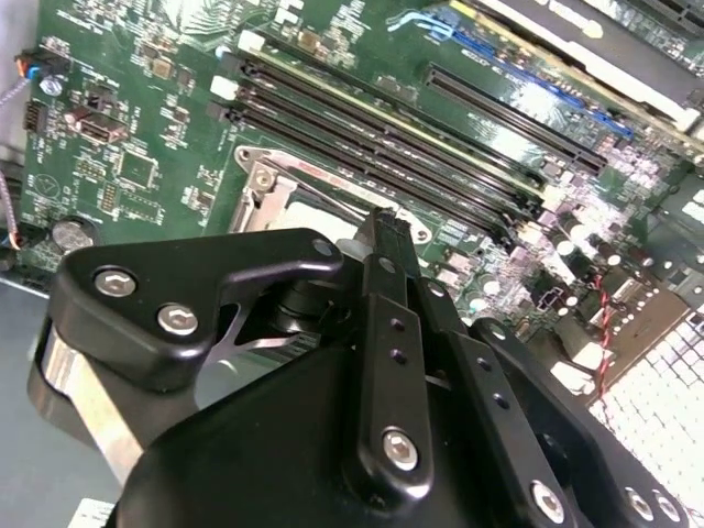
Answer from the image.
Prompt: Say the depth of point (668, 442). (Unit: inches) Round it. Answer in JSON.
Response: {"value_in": 7}

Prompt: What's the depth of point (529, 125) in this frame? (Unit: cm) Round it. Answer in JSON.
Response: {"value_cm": 19}

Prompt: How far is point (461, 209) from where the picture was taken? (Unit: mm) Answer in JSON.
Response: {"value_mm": 210}

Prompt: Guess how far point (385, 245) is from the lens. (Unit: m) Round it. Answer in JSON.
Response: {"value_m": 0.14}

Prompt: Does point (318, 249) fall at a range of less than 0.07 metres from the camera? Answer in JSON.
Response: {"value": false}

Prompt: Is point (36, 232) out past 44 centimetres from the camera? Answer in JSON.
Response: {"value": false}

